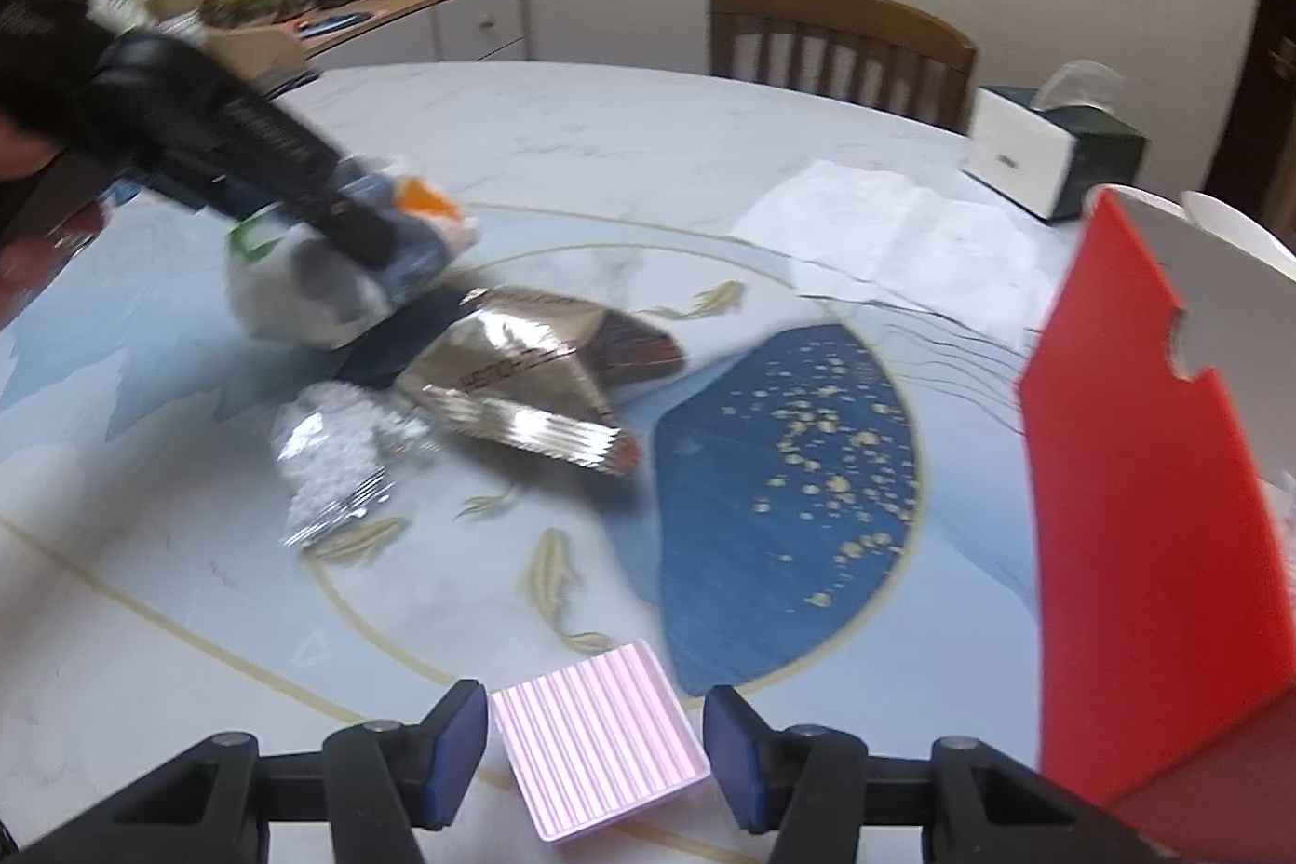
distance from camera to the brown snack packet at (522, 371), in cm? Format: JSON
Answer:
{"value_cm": 22.6}
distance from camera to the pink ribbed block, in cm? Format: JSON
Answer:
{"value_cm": 15.0}
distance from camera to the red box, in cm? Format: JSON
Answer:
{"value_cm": 14.2}
